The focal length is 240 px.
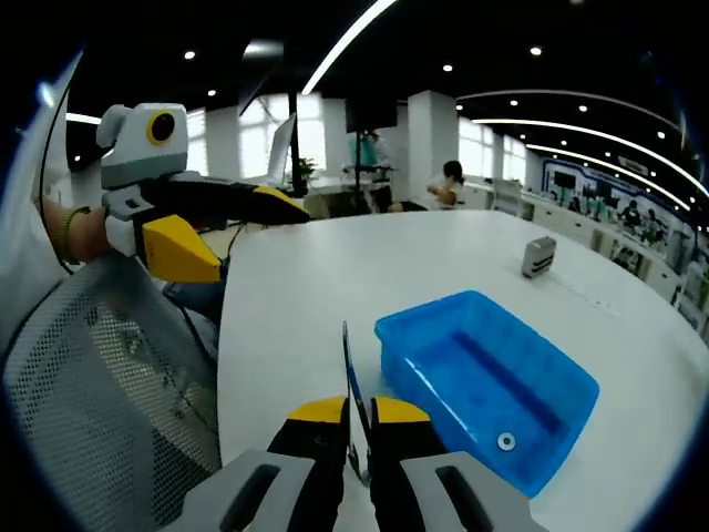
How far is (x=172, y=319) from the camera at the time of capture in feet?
0.58

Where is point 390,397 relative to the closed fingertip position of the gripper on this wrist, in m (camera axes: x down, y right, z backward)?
(0.030, 0.023, -0.050)

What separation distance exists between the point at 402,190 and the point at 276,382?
4.87 metres

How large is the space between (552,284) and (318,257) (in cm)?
46.2

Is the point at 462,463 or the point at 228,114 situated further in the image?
the point at 228,114

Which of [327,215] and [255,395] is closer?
[255,395]

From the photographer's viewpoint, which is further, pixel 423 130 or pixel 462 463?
pixel 423 130

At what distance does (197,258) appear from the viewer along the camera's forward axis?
9.0 centimetres

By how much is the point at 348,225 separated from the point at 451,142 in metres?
3.99

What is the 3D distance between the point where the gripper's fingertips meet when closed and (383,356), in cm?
6.4

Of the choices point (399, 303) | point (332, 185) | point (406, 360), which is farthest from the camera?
point (332, 185)

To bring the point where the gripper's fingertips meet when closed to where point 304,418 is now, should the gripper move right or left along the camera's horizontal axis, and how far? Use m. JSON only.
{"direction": "left", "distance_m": 0.024}

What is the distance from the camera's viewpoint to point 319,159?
3.92 meters

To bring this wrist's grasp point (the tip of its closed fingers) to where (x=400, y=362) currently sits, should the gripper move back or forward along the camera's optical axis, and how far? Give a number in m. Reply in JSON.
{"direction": "forward", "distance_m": 0.032}

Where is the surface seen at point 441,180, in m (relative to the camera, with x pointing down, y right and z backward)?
(-1.088, 0.871, -2.142)

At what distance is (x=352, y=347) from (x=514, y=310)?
0.755 ft

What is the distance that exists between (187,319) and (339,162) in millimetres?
4581

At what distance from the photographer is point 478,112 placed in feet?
12.02

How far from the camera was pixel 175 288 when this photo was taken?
70.3cm

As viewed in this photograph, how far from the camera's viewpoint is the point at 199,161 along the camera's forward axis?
307.6cm

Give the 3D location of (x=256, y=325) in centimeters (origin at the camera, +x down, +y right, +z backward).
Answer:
(4.8, -12.1, -25.9)

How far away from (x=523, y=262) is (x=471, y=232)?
27.2 centimetres

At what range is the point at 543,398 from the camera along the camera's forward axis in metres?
0.14

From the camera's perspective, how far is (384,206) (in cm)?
249.2

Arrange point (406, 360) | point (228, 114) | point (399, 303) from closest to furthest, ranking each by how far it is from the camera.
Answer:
point (406, 360) < point (399, 303) < point (228, 114)

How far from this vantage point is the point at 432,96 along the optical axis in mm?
2851

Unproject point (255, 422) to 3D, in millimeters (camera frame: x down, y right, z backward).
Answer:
(108, -80, -149)
